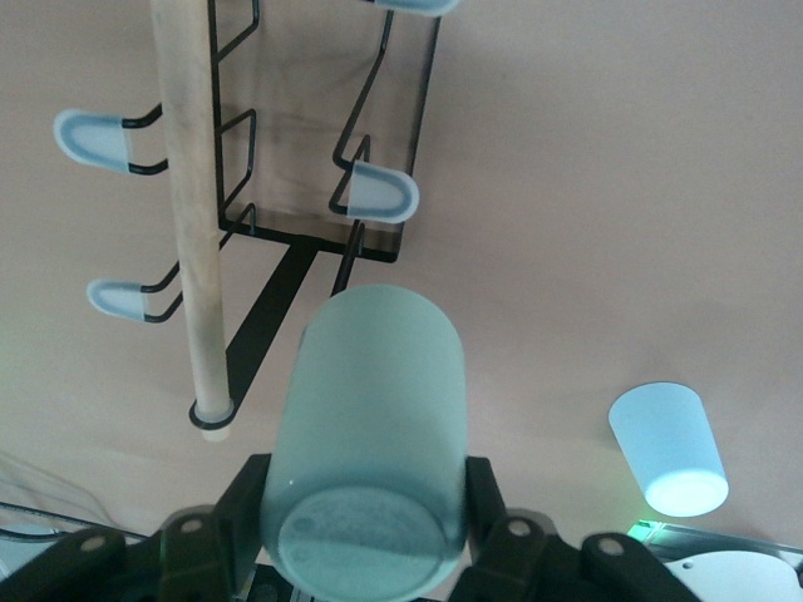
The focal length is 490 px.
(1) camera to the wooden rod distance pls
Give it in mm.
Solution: The camera is 151 millimeters from the wooden rod.
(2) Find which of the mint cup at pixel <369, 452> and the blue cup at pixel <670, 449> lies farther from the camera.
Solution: The blue cup is farther.
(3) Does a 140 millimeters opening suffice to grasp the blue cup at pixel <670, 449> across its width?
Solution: yep
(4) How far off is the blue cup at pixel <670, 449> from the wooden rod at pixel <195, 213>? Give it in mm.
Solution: About 364 millimeters, straight-line.
